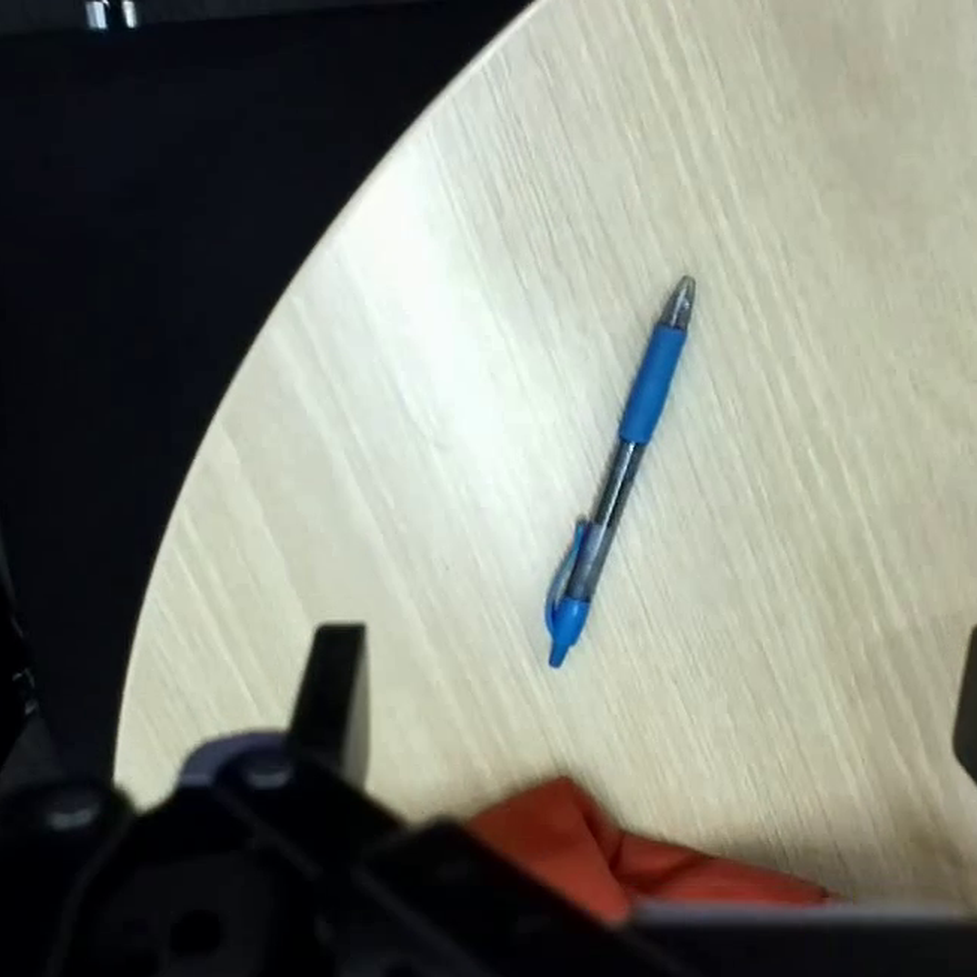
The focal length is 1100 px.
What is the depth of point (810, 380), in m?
0.353
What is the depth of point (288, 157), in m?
0.561
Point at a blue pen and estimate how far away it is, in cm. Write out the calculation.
Pixel: (569, 600)
Opposite edges: (551, 651), (686, 277)
Span in pixels = √((686 - 551)² + (651 - 277)²) = 398 px
Physical span ≈ 13.2 cm
Depth = focal length · physical span / span in pixels = 1100 · 13.2 / 398 = 36.5 cm
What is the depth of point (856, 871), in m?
0.415
